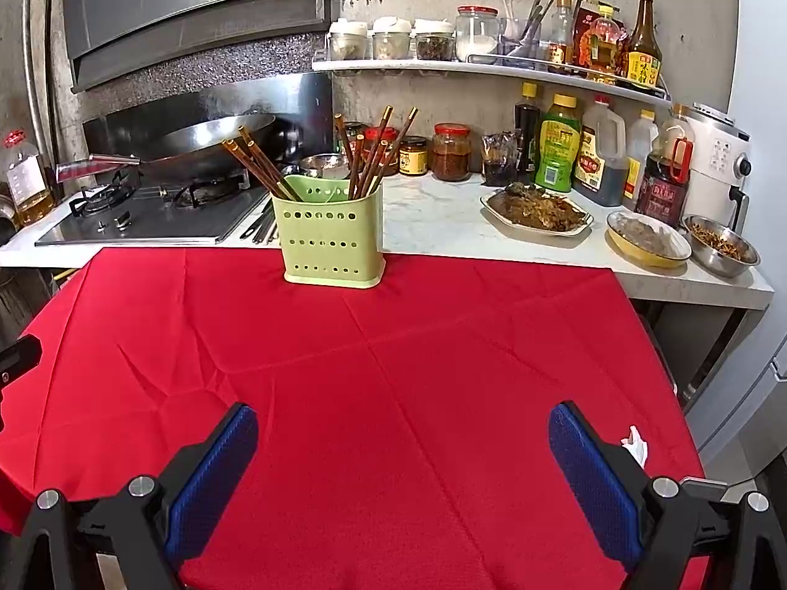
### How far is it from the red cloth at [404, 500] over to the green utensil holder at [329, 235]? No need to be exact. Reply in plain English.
It comes to 33 cm.

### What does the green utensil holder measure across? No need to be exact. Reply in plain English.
Looks like 14 cm.

